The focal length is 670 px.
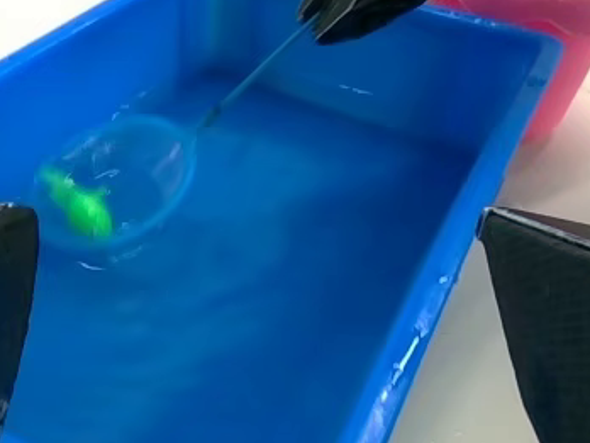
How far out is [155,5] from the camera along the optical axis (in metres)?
0.327

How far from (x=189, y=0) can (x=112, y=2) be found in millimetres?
57

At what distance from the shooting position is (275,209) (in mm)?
298

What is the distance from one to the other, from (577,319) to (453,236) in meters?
0.135

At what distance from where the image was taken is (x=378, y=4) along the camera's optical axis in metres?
0.250

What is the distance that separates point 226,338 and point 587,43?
0.219 m

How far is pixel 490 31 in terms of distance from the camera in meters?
0.297

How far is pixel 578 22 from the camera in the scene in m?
0.308

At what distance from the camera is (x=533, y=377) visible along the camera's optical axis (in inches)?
3.42

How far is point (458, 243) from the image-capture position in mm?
210

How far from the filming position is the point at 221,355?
0.236 metres

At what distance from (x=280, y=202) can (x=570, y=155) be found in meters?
0.169

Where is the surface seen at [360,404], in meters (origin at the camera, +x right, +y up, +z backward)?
(0.016, -0.045, -0.164)

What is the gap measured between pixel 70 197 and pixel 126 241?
30 mm

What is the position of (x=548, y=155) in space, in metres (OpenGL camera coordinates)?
(0.132, 0.034, -0.365)

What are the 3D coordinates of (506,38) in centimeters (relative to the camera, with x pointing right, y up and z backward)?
(8.9, 7.8, -29.7)

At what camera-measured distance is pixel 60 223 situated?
26.6 cm
